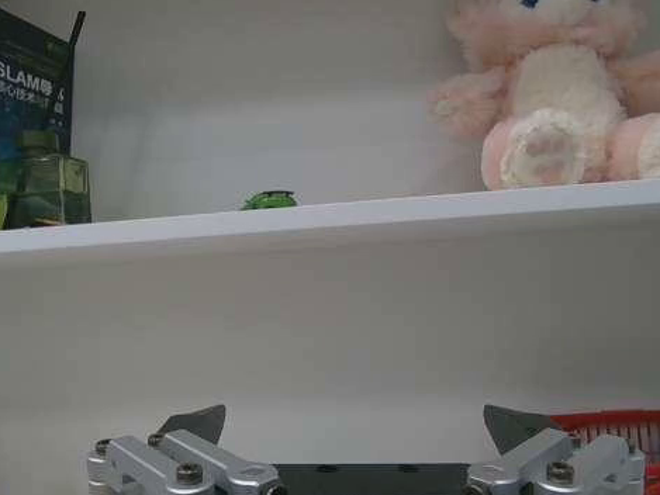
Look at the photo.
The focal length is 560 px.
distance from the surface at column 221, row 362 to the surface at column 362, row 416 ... 0.18 m.
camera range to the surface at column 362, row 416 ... 0.65 m.
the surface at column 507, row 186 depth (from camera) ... 0.44 m.
